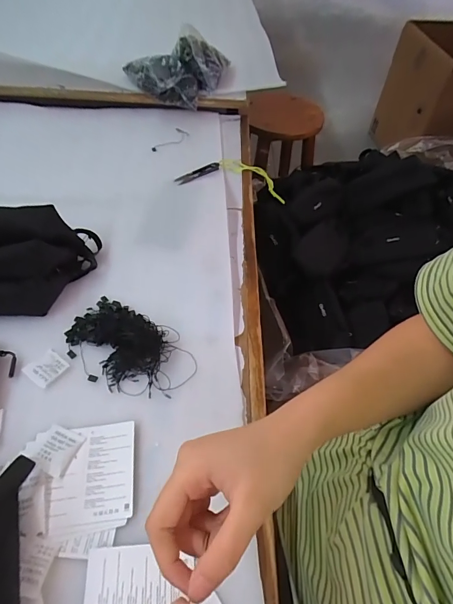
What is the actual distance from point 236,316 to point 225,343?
0.152 ft

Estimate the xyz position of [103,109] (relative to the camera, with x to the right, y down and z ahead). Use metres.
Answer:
(-0.260, -0.406, 0.796)

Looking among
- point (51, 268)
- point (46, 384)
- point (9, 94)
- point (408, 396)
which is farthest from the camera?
point (9, 94)

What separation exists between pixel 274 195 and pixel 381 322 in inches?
13.62

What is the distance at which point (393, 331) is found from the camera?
0.370 m

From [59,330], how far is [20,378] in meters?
0.072

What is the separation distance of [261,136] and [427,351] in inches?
39.76

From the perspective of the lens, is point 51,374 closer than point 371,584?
No

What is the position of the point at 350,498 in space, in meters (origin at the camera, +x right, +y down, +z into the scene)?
(0.109, 0.172, 0.331)

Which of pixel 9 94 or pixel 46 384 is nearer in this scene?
pixel 46 384

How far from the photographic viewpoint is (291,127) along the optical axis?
1.136 metres

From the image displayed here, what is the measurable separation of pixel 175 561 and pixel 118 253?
421 mm

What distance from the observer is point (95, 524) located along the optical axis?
34.0 centimetres

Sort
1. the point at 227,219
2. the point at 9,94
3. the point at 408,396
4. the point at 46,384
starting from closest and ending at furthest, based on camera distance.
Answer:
1. the point at 408,396
2. the point at 46,384
3. the point at 227,219
4. the point at 9,94

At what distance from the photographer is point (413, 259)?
33.15 inches

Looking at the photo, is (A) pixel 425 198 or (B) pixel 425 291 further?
(A) pixel 425 198

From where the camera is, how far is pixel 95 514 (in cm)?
34.5

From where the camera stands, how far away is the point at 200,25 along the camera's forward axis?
131.9 cm

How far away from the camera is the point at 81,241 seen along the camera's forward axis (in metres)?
0.545

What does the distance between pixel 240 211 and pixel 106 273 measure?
25.0 cm

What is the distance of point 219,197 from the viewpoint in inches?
25.51

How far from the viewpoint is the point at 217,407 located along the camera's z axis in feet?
1.366

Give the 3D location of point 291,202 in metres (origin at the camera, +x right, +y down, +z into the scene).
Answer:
(0.142, -0.216, 0.817)
